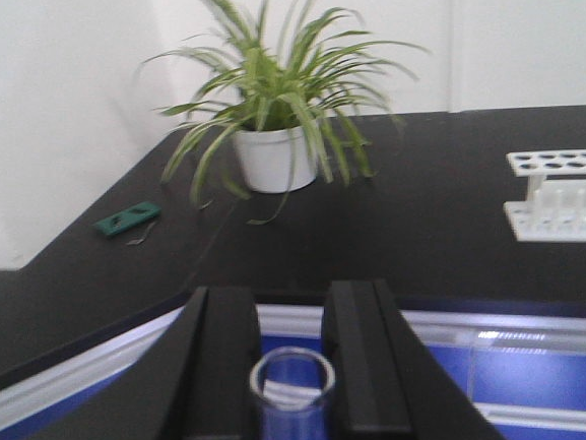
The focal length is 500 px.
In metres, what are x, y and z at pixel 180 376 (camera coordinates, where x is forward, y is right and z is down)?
(0.084, -0.019, 0.026)

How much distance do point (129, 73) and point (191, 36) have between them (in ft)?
0.77

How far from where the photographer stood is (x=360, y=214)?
84.4cm

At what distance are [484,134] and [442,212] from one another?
0.36m

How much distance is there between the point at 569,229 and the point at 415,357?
0.74m

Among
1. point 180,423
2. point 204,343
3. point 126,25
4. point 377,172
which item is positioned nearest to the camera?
point 180,423

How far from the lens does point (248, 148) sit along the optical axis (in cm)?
90.2

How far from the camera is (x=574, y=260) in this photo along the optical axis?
67.5cm

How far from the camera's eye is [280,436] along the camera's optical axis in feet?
0.28

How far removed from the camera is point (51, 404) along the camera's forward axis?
0.69 meters

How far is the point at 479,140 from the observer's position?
3.490 ft

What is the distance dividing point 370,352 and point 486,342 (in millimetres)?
650

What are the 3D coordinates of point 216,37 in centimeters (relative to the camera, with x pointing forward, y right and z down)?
(126.1, -19.4, -46.7)

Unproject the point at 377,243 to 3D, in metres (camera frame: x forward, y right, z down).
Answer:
(0.762, 0.128, 0.036)

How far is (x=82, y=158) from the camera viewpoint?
956 millimetres

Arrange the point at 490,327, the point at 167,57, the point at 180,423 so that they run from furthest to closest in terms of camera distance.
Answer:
the point at 167,57
the point at 490,327
the point at 180,423

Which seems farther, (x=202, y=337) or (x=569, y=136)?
(x=569, y=136)

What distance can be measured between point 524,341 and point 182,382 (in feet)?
2.22

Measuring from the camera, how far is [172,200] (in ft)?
3.18

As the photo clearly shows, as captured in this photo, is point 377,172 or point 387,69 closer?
point 377,172

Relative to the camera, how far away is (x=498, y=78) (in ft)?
3.92

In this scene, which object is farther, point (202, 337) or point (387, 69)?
point (387, 69)

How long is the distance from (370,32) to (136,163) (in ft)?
2.08
